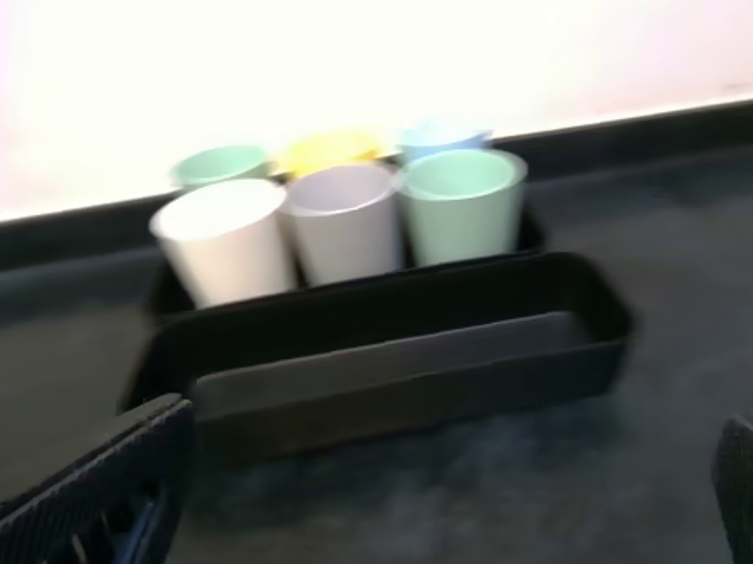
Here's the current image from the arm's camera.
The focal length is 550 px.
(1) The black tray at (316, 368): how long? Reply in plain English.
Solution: I'd put the black tray at (316, 368) at 269 millimetres.
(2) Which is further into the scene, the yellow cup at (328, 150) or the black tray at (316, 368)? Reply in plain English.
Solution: That would be the yellow cup.
